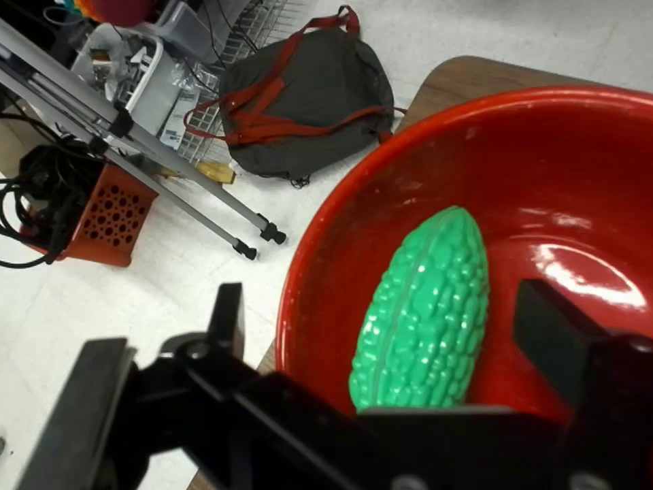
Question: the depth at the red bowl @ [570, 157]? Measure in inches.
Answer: 7.6

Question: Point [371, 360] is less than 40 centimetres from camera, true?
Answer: Yes.

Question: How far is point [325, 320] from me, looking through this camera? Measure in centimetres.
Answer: 20.4

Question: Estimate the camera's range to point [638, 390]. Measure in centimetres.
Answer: 9.6

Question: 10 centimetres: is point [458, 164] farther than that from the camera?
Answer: Yes.

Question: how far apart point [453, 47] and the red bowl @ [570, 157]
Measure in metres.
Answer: 0.984

